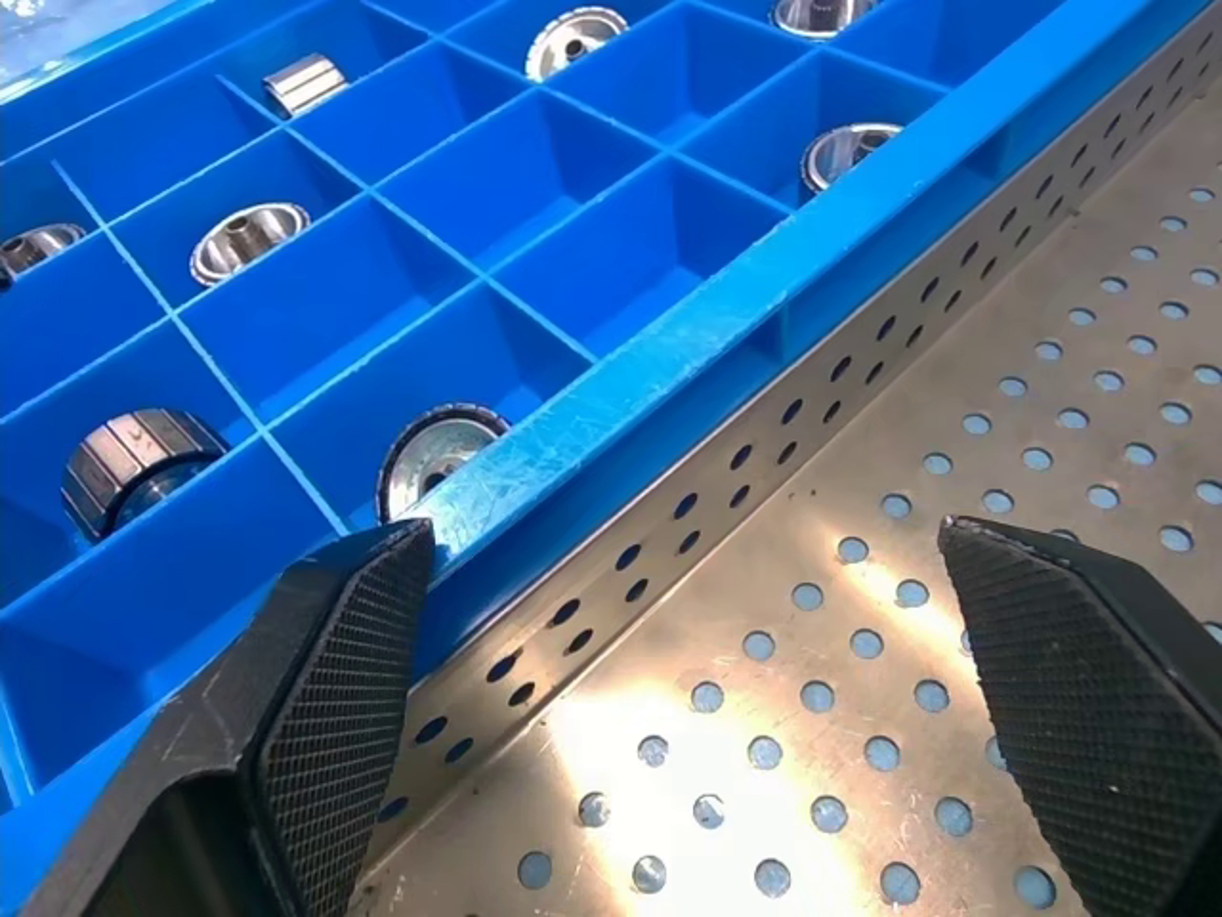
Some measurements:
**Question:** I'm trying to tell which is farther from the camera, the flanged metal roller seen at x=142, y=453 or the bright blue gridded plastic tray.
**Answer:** the bright blue gridded plastic tray

